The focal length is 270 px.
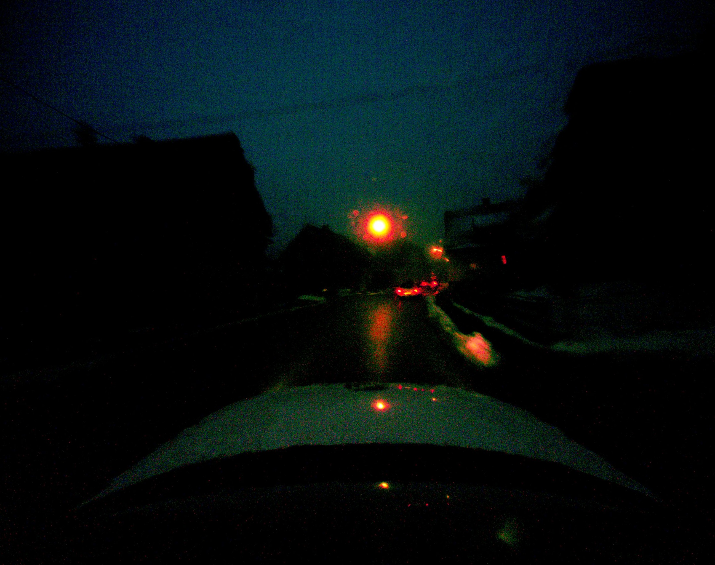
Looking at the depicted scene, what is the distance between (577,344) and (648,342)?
1169mm

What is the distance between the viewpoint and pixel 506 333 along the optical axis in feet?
22.8

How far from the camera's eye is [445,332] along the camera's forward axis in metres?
7.26

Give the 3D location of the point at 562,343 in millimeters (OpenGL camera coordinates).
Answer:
(3850, -1181, -5141)

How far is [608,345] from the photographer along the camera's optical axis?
15.9 feet

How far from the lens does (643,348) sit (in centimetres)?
478

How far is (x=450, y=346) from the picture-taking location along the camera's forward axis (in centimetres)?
612

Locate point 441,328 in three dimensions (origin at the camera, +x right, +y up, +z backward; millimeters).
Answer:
(2331, -1396, -7936)

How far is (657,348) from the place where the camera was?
15.6 feet

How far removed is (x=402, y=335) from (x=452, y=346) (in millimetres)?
1892

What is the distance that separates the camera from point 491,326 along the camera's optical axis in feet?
26.1

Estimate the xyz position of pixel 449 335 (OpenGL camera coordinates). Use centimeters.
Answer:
(219, -137, -677)

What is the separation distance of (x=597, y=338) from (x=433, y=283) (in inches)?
1105

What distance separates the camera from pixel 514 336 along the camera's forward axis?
647 cm

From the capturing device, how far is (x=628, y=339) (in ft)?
16.1

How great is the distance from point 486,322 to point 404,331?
2.73 meters
